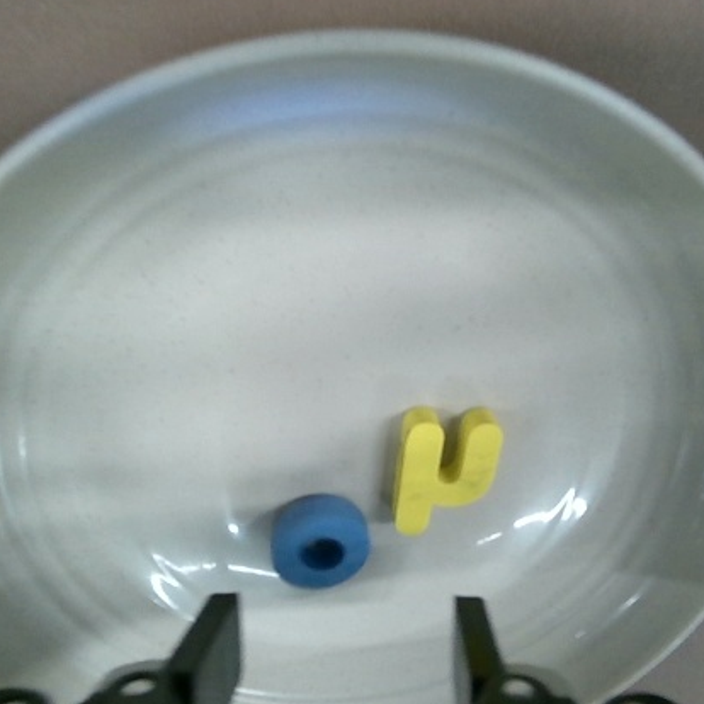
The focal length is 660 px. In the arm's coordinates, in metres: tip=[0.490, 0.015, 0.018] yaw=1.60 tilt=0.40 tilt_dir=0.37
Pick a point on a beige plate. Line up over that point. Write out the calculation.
Beige plate: pixel (664, 286)
Going straight down, the gripper lands at: (343, 572)
Error right in the picture: about 0.073 m
Error up in the picture: about 0.082 m
Picture right, in the arm's axes = (cos(yaw), sin(yaw)) = (cos(1.60), sin(1.60)) = (-0.029, 1.000)
Picture up, in the arm's axes = (-sin(yaw), cos(yaw)) = (-1.000, -0.029)
Move = error right * picture right + error up * picture up = 0.073 * (-0.029, 1.000) + 0.082 * (-1.000, -0.029) = (-0.084, 0.071) m
New position = tip + move = (0.490, 0.015) + (-0.084, 0.071) = (0.406, 0.086) m
Length of the move = sqrt((-0.084)^2 + 0.071^2) = 0.110 m
Lined up before the move (within 0.02 m)? 0.110 >= 0.02, so no
